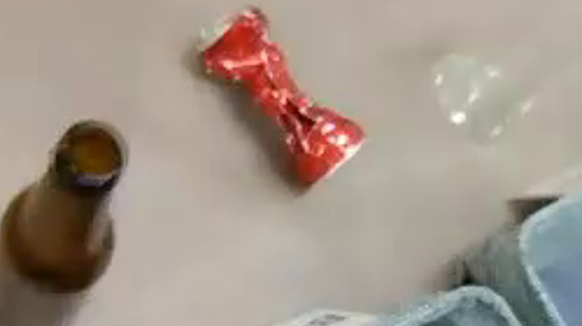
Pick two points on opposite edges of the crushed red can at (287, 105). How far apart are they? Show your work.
Actual size ≈ 11.7 cm
Edge pixels: (220, 26), (338, 164)
Size in pixels = sqrt((338 - 220)^2 + (164 - 26)^2) = 182 px
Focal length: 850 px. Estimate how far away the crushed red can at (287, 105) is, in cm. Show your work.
Depth = focal length * actual size / size in pixels = 850 * 11.7 / 182 = 54.6 cm
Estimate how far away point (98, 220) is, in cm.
33.2
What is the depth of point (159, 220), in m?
0.510
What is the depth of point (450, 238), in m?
0.603
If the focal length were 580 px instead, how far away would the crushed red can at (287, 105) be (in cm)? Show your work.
Depth = focal length * actual size / size in pixels = 580 * 11.7 / 182 = 37.3 cm
